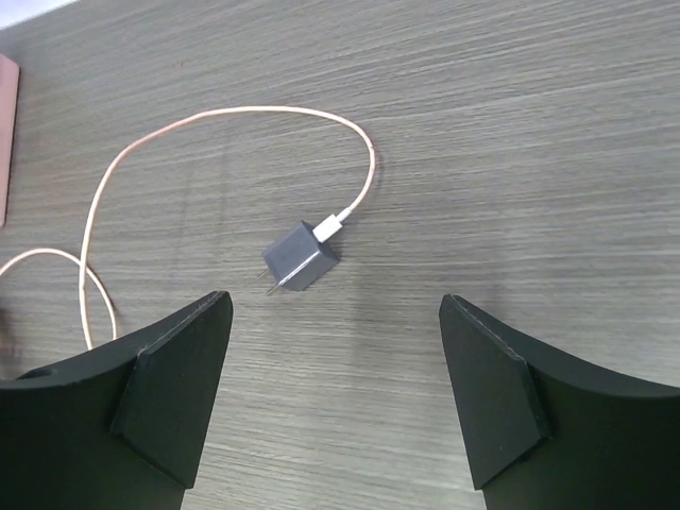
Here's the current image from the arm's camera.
Distance from the jaw tips to the grey charger plug seen at x=301, y=260 along the approach axis, in centimeters?

7.1

Give the lateral move that would center the gripper on the grey charger plug seen at x=301, y=260. Use centimeters. Use signs: + is right.

-2.1

